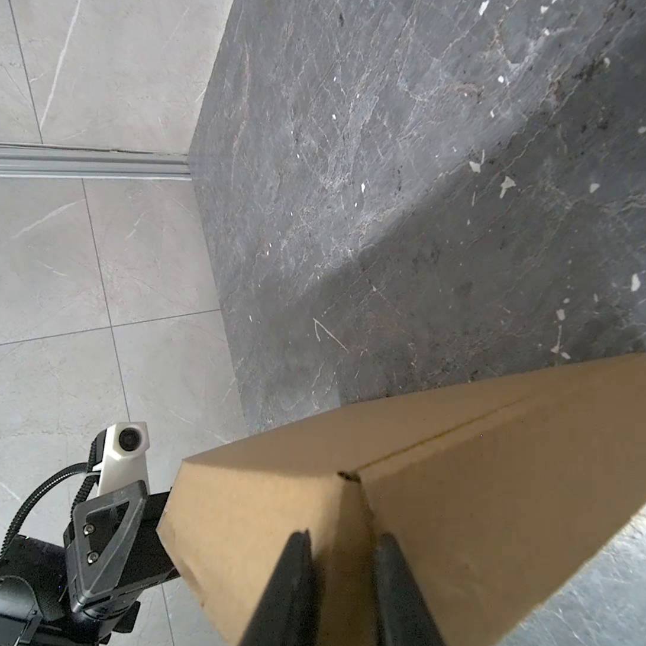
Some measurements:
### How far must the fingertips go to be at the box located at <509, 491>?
About 2.1 inches.

